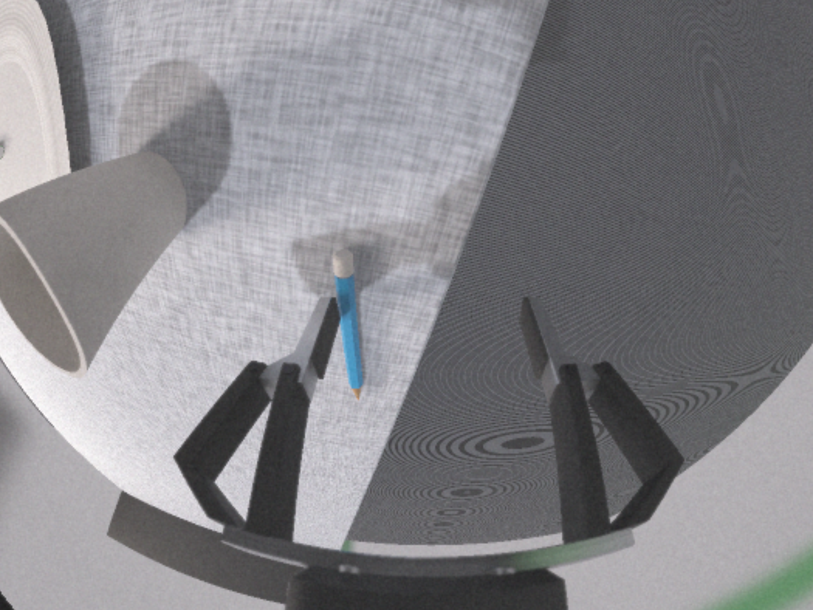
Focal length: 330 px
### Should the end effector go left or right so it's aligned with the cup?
left

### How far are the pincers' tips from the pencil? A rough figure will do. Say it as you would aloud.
four centimetres

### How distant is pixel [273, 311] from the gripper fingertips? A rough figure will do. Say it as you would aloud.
eight centimetres

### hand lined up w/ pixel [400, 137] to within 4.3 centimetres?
no

